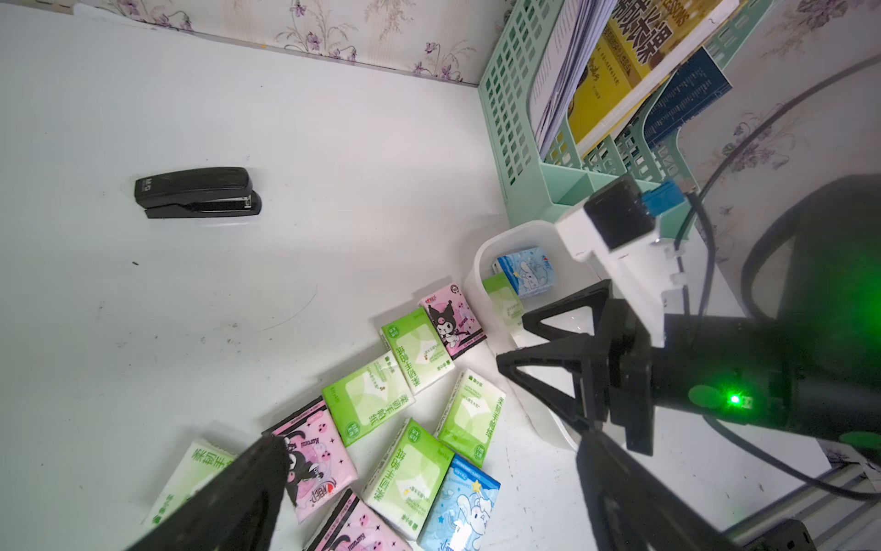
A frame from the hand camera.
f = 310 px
### distance gripper fingertips→the box @ (411, 337)?
roughly 23.3cm

### How far is the black stapler beyond where the jaws currently end, along the gripper axis?
I'd say 25.0cm.

### How should I move, left or right, to get my gripper in line with the black stapler?
It's left for the black stapler.

### tool tip to the blue pack @ (457, 521), distance please
23.6cm away.

### How much further along its pointing direction must the tool tip go to reach the level of the light green pack @ (405, 480)?
Approximately 10.2cm.

### How far do I need to slide sideways to line up with the light green pack @ (405, 480)?
My estimate is 2.6cm to the left.

